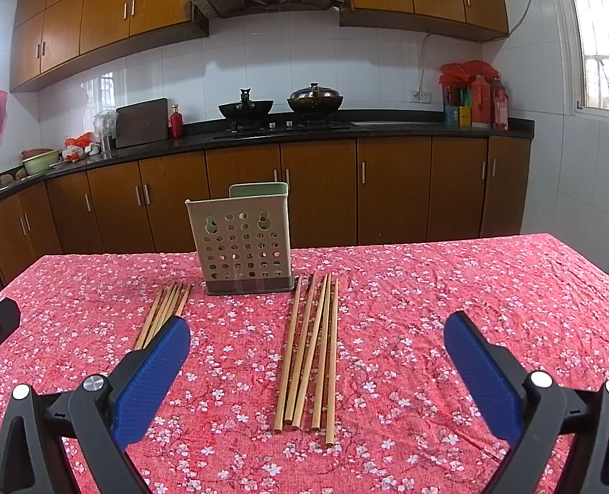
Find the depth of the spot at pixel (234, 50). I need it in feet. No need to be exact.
approx. 5 feet
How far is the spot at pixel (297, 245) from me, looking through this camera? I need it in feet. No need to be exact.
approx. 5 feet
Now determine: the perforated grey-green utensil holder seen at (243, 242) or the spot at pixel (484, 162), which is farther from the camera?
the spot at pixel (484, 162)
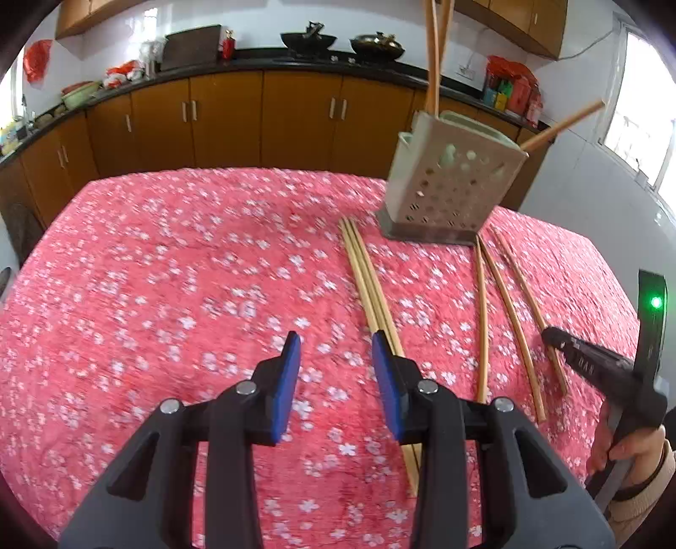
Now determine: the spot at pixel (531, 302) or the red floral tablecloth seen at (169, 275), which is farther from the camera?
the spot at pixel (531, 302)
